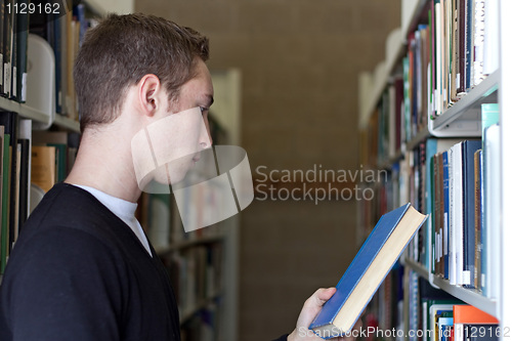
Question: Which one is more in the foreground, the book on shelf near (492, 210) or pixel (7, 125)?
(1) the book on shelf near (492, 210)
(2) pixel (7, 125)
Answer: (1)

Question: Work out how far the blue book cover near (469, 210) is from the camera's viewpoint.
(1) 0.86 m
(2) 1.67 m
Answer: (2)

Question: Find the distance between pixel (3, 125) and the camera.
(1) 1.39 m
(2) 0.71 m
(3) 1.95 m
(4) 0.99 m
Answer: (3)

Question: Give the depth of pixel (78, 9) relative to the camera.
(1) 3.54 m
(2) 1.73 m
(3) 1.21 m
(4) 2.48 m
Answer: (4)

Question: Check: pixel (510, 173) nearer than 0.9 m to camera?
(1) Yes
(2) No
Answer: (2)

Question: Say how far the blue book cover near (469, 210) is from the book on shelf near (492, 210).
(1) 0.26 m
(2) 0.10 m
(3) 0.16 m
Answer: (3)

